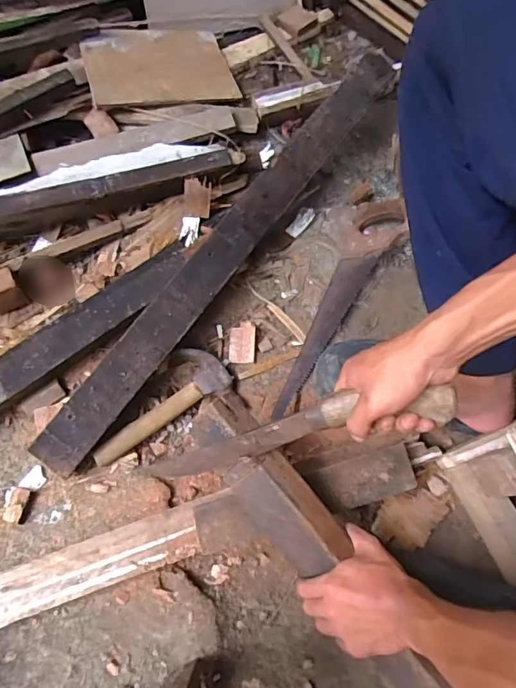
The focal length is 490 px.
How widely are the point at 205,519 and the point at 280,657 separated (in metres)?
0.199

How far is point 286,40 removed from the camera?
0.995 meters

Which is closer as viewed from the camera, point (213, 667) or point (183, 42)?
point (213, 667)

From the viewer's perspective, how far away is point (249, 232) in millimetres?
744

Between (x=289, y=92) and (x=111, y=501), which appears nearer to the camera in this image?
(x=111, y=501)

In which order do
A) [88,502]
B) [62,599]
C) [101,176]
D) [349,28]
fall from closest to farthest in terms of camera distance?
[62,599] < [88,502] < [101,176] < [349,28]

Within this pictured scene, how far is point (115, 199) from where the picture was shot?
0.775 m

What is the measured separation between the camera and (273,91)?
89.9 centimetres

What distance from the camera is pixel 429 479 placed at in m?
0.691

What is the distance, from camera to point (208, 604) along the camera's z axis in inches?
24.28

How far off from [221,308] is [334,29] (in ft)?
2.261

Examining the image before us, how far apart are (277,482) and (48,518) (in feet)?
1.080

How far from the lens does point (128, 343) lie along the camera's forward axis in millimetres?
669

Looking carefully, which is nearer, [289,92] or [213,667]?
[213,667]

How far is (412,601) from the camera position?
0.443m

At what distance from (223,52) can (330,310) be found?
1.880ft

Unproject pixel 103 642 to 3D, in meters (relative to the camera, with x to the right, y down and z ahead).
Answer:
(-0.188, 0.363, 0.595)

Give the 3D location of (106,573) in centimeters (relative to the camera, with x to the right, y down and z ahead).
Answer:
(-18.3, 27.8, 59.2)

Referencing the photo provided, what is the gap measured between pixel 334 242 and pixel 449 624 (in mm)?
594

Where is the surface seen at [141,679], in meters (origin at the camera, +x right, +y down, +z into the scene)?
(-0.137, 0.396, 0.575)

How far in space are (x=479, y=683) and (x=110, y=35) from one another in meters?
1.039

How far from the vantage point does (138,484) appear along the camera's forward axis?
669 mm

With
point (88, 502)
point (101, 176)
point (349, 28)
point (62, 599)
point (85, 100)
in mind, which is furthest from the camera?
point (349, 28)
